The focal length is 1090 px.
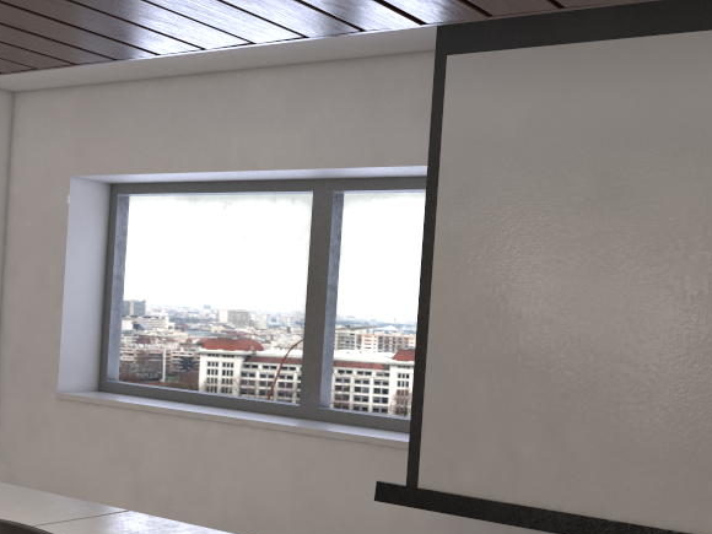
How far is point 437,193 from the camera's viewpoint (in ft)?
16.1

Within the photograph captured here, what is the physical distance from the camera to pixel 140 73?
657 centimetres

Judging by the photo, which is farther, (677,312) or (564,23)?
(564,23)

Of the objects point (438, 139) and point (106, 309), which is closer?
point (438, 139)

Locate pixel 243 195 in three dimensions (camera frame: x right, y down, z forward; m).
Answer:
(-0.70, -0.44, 6.82)

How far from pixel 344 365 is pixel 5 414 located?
2530 millimetres

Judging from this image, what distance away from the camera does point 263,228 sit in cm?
672

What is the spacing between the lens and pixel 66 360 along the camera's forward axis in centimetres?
705

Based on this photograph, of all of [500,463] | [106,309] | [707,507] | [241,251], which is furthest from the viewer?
[106,309]

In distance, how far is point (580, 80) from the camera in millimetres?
4600

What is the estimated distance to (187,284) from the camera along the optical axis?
7012mm

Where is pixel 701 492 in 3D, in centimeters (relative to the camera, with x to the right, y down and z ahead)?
(131, 86, 422)

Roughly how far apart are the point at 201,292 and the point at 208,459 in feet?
3.85

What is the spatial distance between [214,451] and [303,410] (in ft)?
1.91

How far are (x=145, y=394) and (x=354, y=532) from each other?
2.00 m

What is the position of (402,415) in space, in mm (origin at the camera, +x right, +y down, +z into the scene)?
(257, 835, 6118)

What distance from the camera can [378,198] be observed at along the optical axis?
6299mm

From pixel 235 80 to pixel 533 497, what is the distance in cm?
309

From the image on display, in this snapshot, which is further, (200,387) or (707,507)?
(200,387)

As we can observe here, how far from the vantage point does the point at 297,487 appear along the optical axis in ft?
19.5

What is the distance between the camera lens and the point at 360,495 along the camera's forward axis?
5733 mm

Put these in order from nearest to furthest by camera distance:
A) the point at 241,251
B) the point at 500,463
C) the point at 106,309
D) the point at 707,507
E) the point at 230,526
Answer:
the point at 707,507, the point at 500,463, the point at 230,526, the point at 241,251, the point at 106,309

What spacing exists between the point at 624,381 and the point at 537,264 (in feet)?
1.98
